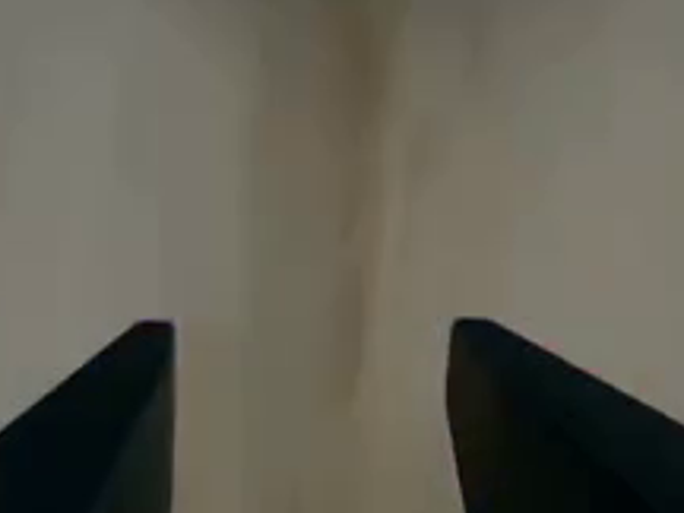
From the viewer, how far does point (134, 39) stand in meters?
0.183

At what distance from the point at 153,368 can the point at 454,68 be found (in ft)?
0.385

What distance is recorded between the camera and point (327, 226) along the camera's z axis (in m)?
0.183

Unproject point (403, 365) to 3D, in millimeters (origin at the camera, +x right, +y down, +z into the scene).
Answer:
(10, 18, 181)

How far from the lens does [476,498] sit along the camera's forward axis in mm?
99

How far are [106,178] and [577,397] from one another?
0.364 ft

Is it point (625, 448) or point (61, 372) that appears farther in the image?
point (61, 372)

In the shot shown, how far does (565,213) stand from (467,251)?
0.065 feet

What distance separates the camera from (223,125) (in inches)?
7.22

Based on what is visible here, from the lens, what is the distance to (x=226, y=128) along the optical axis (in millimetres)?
183

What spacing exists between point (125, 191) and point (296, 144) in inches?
1.25

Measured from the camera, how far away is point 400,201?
18.6 centimetres

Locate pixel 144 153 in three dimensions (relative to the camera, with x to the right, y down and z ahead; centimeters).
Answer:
(-3.6, -1.8, 18.0)

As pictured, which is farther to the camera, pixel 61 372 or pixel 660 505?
pixel 61 372

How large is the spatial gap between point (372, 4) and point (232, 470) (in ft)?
0.290

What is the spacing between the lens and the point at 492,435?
0.310 ft

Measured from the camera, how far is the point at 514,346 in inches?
4.00

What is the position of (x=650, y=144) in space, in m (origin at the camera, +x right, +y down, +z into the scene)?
(0.056, -0.021, 0.197)

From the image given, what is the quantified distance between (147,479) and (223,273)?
0.094 meters

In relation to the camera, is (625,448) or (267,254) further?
(267,254)

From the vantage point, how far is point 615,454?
0.077 metres
